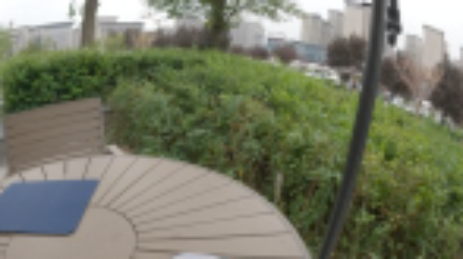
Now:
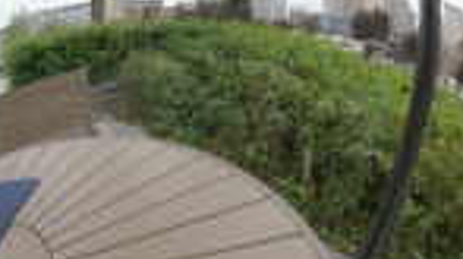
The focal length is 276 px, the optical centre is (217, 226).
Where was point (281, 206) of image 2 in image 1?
[262, 200]
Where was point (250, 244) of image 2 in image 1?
[246, 216]
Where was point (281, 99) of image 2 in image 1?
[257, 130]
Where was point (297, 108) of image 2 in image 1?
[270, 139]
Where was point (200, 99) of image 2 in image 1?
[183, 128]
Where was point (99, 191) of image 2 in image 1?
[148, 188]
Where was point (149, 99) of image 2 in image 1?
[136, 126]
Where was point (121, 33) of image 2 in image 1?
[110, 60]
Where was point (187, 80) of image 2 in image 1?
[172, 110]
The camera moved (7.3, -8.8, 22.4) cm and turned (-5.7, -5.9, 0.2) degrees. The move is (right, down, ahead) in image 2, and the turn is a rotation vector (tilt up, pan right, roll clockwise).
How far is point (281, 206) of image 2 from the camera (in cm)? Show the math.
Same point in image 1: (262, 200)
Lens distortion: small
With the camera's turn undone = (262, 200) rotated by (5.7, 5.9, -0.2) degrees = (293, 171)
Shift in y = 171 - 206 = -35 px
Pixels from centre = 171 - 226 = -55 px
Depth = (focal length × move down - pixels from centre × move ahead) / shift = (276 × (-8.8) - (-55) × 22.4) / (-35) = (-2428.8 - (-1232)) / (-35) = -1196.8 / (-35) = 34.2 cm
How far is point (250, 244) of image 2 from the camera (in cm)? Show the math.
Same point in image 1: (246, 216)
Lens distortion: small
With the camera's turn undone = (246, 216) rotated by (5.7, 5.9, -0.2) degrees = (275, 188)
Shift in y = 188 - 244 = -56 px
Pixels from centre = 188 - 226 = -38 px
Depth = (focal length × move down - pixels from centre × move ahead) / shift = (276 × (-8.8) - (-38) × 22.4) / (-56) = (-2428.8 - (-851.2)) / (-56) = -1577.6 / (-56) = 28.2 cm
